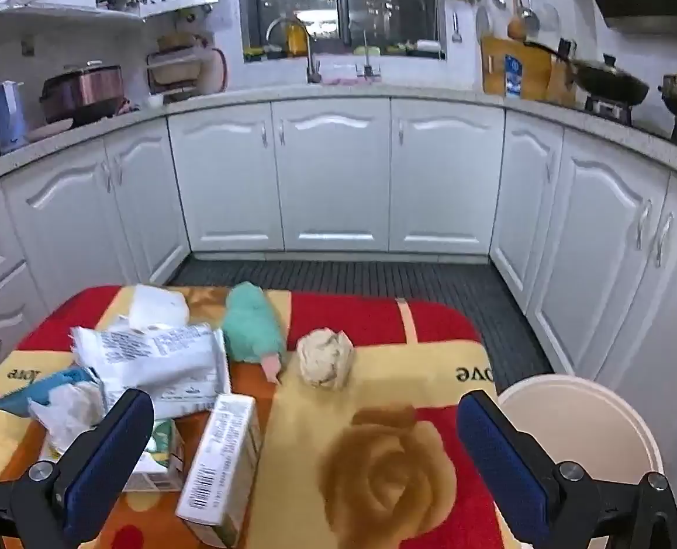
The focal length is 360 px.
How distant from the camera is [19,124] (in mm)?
739

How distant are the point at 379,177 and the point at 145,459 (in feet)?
4.49

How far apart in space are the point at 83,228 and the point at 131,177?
32.4cm

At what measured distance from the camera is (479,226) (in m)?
1.51

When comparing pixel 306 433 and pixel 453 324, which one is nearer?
pixel 306 433

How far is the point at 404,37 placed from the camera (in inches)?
66.70

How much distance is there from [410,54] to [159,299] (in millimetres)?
1901

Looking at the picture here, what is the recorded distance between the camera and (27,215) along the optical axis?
0.62 meters

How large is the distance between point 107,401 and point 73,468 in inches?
7.65

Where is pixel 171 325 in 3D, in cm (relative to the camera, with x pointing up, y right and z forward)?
(-4.7, -15.3, 30.3)

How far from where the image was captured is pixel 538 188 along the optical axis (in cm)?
105.2

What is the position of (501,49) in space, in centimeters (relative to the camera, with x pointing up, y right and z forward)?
(101.9, 76.8, 128.0)

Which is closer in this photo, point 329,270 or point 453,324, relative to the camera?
point 453,324

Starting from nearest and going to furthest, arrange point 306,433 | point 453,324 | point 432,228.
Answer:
point 306,433 → point 453,324 → point 432,228

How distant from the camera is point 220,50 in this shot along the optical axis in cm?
163.8

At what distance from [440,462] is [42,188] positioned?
3.302 ft

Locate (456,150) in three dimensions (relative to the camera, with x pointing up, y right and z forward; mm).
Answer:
(500, 486, 1343)

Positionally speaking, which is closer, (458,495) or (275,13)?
(458,495)

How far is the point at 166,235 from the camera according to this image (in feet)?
4.57

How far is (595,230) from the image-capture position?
2.430 ft

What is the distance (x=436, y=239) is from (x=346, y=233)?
1.311ft

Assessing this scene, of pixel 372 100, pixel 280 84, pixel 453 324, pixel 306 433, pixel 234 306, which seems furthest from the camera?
pixel 280 84

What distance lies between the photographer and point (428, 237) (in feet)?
5.09
